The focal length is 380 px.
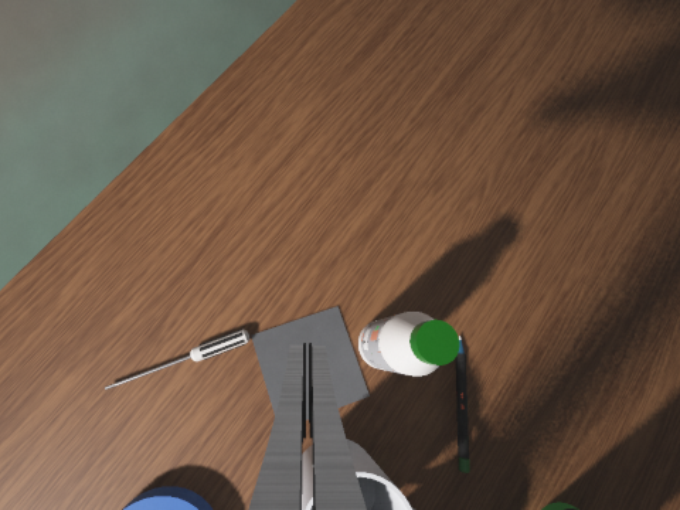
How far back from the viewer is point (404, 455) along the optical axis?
0.37 meters

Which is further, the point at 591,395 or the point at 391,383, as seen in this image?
the point at 591,395

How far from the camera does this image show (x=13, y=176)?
1.358 feet

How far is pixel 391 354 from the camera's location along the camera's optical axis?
29.2 centimetres

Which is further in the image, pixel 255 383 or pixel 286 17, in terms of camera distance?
pixel 286 17

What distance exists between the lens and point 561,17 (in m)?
0.55

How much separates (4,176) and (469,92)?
568mm

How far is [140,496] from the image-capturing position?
0.32m

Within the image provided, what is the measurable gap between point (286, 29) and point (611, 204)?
1.476 feet

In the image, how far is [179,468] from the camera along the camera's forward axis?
0.34 meters

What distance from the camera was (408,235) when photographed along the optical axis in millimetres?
431

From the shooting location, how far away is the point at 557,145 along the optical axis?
0.49 metres

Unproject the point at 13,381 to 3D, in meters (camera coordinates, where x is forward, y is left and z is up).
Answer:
(0.329, 0.309, -0.120)

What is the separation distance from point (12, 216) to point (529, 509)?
2.206 ft

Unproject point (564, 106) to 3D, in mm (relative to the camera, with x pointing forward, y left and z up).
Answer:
(509, -281, 188)

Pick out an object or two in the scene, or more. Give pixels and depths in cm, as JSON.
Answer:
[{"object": "bottle", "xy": [408, 343], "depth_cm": 27.6}, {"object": "tile", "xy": [318, 333], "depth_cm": 38.6}, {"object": "pen", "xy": [462, 410], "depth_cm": 38.5}, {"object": "screwdriver", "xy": [200, 352], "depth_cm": 35.1}]

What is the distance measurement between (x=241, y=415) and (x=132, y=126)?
44.6 centimetres
